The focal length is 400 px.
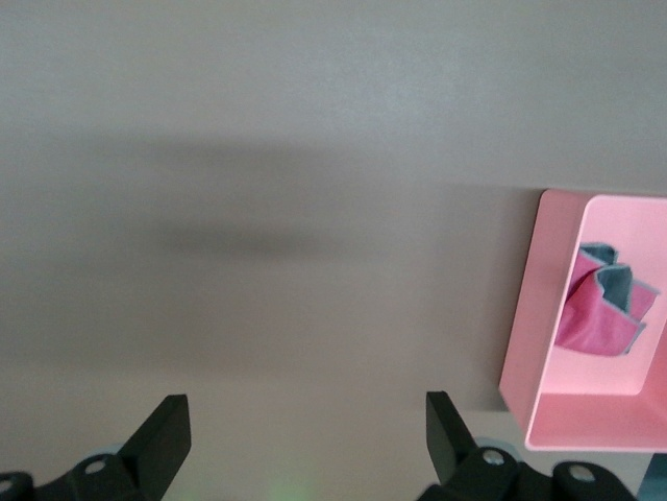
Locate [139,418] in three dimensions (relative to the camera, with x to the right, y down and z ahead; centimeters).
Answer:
(-28.3, 23.8, 57.6)

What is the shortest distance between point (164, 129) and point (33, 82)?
0.143 meters

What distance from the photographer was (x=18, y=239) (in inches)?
19.23

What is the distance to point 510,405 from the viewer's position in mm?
550

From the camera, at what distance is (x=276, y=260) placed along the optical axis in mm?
513

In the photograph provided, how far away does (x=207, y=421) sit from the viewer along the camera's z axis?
58.3cm

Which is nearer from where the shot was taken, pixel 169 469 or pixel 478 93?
pixel 169 469

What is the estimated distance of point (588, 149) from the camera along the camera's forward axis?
0.489m

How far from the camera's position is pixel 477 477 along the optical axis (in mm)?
97

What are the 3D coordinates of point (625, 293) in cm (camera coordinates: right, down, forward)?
(39.1, 5.6, 53.9)

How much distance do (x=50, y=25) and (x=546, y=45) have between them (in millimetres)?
539

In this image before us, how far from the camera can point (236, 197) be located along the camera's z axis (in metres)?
0.487

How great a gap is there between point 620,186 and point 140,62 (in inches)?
23.30

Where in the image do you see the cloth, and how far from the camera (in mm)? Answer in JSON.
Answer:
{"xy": [599, 312], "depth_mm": 527}

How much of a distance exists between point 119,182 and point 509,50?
474 mm

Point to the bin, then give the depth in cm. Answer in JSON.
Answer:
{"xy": [526, 344], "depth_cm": 51.3}

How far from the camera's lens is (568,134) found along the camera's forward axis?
48.2 cm

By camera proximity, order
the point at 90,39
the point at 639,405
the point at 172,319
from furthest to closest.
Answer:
1. the point at 639,405
2. the point at 172,319
3. the point at 90,39

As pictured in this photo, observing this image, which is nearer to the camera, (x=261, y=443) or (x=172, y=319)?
(x=172, y=319)
